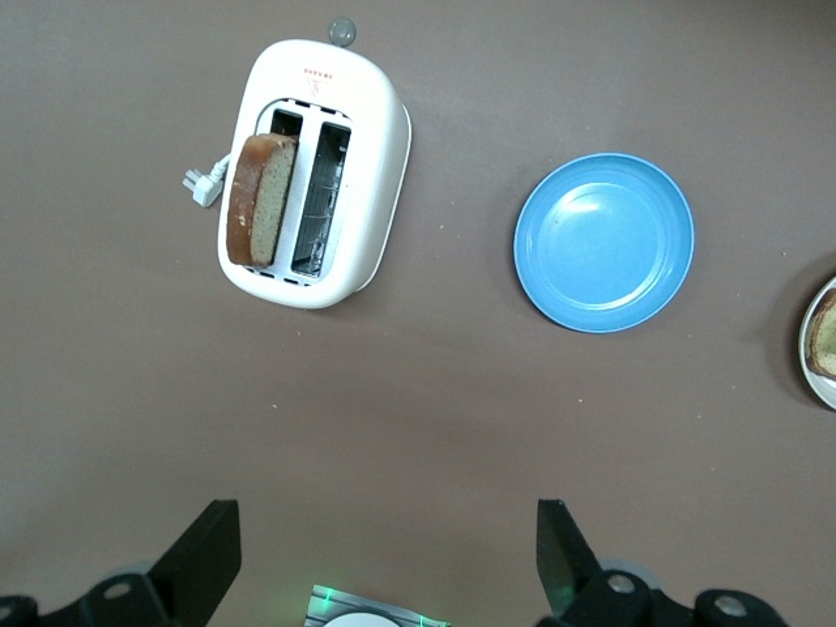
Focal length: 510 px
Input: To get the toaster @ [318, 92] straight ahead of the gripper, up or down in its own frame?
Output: up
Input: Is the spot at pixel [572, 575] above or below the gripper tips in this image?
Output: below
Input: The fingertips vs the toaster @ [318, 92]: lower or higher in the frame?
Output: lower
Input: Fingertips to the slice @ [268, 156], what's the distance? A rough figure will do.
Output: about 29 cm
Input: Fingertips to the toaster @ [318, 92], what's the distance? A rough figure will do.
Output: about 35 cm
